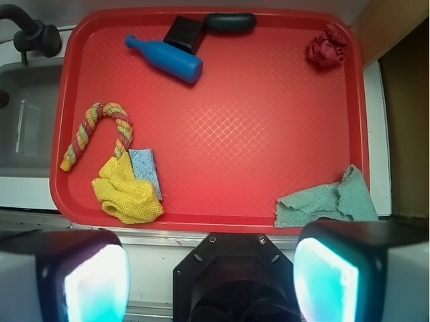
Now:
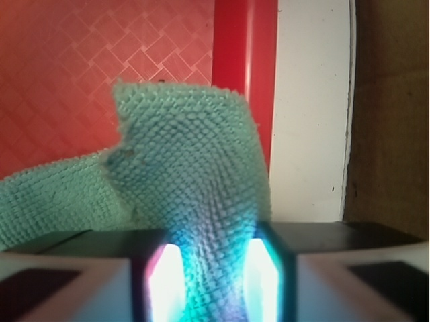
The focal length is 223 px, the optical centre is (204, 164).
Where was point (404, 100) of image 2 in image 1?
[405, 168]
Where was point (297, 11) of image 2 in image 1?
[370, 143]
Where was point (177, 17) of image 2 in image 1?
[337, 148]
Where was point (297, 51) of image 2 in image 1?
[370, 155]
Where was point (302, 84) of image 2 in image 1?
[373, 164]
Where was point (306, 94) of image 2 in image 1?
[374, 167]
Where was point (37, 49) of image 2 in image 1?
[301, 156]
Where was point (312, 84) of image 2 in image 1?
[376, 164]
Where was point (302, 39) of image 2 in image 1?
[371, 151]
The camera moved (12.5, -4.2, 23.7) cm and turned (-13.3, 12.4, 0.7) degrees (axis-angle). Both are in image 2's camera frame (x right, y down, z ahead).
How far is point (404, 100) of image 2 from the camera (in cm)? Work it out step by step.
Match in image 1: (405, 168)
Lens distortion: too large to triangulate
Depth ≈ 7.8 cm
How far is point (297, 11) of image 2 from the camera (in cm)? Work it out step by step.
Match in image 1: (370, 143)
Lens distortion: too large to triangulate
Depth ≈ 8.5 cm
